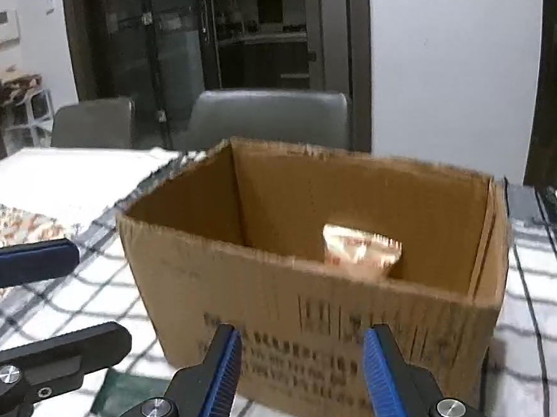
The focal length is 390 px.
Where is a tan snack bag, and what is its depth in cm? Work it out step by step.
Location: (360, 253)
Edges: (324, 244), (397, 261)
Apparent size = sqrt((397 - 324)^2 + (261 - 244)^2) = 75 px
Physical size ≈ 6.3 cm
Distance = focal length * physical size / apparent size = 390 * 6.3 / 75 = 32.8 cm
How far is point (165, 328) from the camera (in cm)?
27.6
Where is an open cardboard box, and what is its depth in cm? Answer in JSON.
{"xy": [329, 319], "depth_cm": 19.0}
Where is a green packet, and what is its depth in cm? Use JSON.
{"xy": [123, 392], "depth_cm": 27.8}
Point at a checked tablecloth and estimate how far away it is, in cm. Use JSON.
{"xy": [544, 364], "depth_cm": 28.3}
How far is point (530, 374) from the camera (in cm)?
27.6
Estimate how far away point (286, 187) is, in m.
0.341
